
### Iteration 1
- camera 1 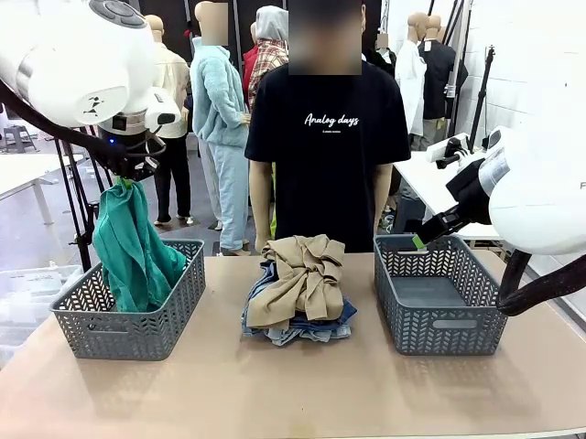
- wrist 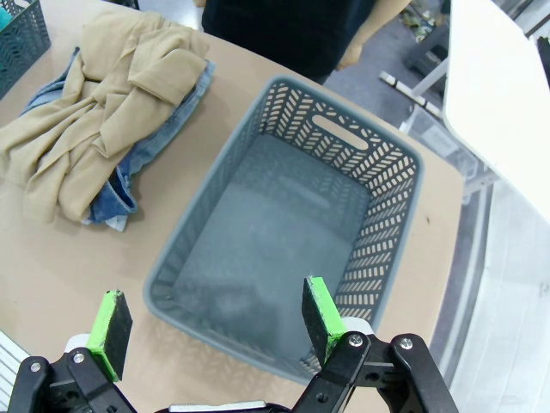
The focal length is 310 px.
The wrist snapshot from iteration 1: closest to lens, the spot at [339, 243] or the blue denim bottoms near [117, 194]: blue denim bottoms near [117, 194]

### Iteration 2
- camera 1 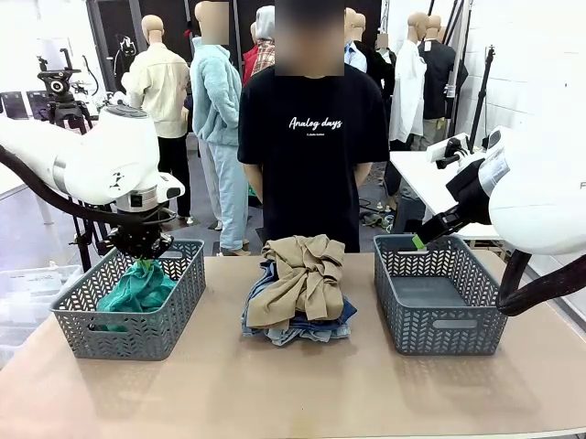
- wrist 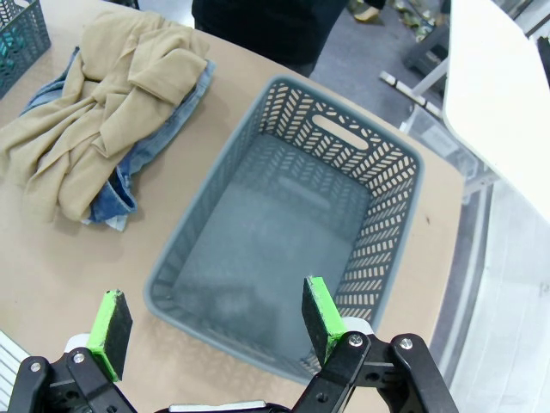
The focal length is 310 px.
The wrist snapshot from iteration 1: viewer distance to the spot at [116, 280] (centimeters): 36.3
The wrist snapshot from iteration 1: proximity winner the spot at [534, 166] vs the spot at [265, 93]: spot at [265, 93]
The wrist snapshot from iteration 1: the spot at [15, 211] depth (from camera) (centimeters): 34.7
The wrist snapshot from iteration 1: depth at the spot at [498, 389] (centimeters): 95.4
